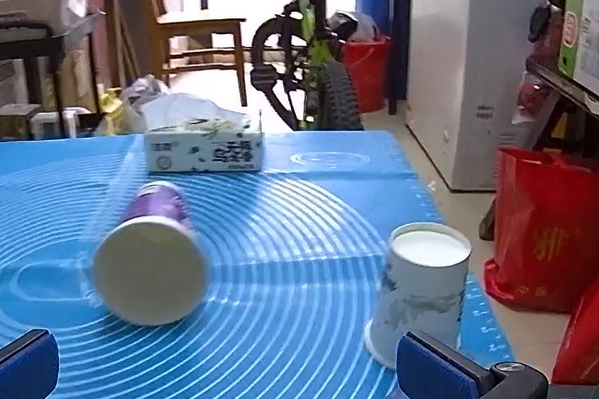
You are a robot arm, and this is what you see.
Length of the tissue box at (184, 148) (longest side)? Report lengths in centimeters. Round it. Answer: Around 13 centimeters.
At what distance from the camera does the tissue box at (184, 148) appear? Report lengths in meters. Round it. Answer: Around 0.60 meters.
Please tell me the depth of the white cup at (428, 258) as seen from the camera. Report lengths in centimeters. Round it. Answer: Around 30 centimeters.
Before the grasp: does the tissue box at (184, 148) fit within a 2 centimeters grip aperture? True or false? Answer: False.
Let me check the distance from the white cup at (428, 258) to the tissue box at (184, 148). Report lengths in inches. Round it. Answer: Around 14 inches.
